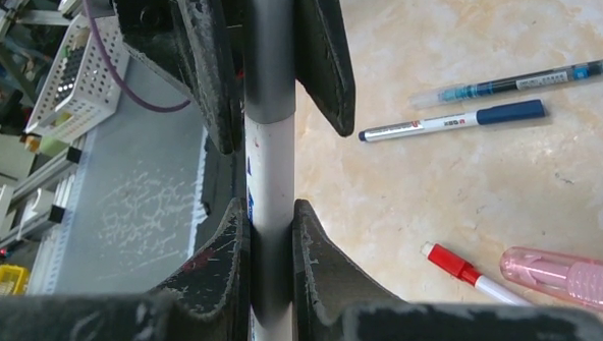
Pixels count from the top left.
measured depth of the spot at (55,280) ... 68.6 centimeters
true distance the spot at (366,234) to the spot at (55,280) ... 56.9 centimeters
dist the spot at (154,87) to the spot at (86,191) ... 21.7 centimeters
